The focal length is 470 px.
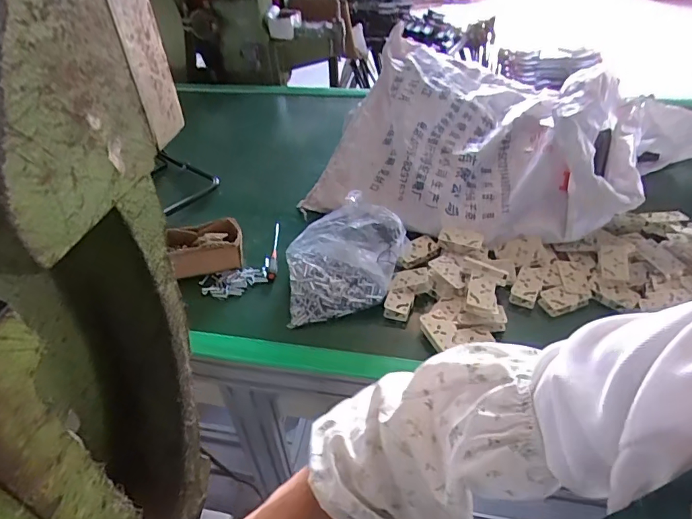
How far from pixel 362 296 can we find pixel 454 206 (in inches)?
10.92

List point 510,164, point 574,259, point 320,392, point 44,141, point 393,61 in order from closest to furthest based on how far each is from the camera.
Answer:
point 44,141 < point 320,392 < point 574,259 < point 510,164 < point 393,61

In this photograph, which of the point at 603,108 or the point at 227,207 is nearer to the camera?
the point at 603,108

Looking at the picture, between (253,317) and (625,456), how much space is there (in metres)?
0.654

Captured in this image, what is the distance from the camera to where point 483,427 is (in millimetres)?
300

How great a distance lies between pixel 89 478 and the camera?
137mm

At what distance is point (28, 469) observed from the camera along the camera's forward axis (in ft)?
0.374

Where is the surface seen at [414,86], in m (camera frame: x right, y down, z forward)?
(0.153, -0.387, 1.042)

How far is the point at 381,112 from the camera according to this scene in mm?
1049

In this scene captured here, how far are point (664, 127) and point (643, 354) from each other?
1109 millimetres

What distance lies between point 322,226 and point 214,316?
250mm

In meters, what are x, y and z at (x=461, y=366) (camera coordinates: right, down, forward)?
(0.084, 0.077, 0.338)

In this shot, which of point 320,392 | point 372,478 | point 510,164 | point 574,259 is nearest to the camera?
point 372,478

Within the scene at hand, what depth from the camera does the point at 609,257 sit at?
0.818 metres

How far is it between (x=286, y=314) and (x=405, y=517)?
465 millimetres

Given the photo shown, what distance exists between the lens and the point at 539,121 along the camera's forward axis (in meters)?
1.062

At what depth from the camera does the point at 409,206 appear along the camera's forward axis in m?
0.916

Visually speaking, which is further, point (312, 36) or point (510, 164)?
point (312, 36)

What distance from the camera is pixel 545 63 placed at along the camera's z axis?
2248 mm

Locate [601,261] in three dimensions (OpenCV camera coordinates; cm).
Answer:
(44.8, 0.4, 81.6)

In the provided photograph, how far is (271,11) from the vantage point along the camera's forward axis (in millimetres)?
1930

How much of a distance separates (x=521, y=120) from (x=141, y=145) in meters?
1.049
